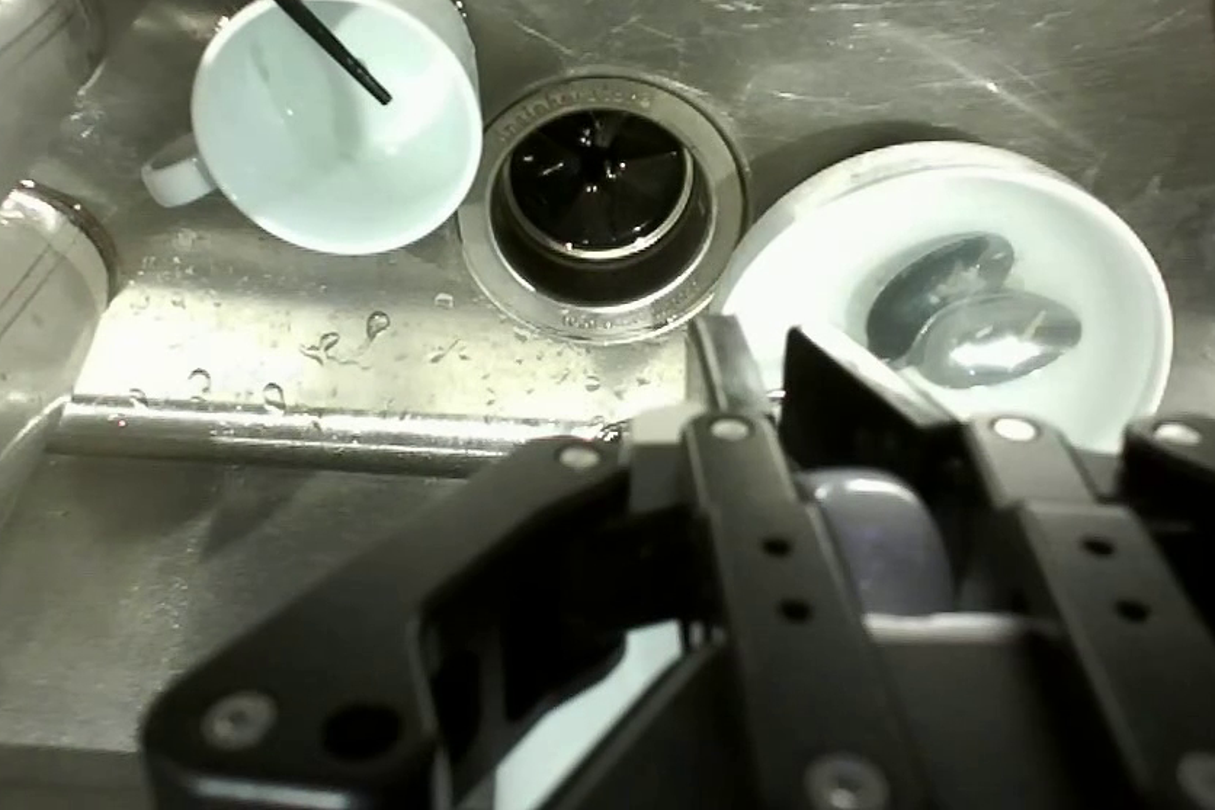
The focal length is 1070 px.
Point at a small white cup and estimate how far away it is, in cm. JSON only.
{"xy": [346, 172], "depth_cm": 34.0}
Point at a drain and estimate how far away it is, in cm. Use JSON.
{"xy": [605, 204], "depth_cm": 45.0}
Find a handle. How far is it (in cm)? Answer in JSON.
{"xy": [179, 182], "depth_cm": 34.1}
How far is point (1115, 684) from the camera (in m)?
0.079
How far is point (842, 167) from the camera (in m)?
0.373
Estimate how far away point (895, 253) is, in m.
0.381
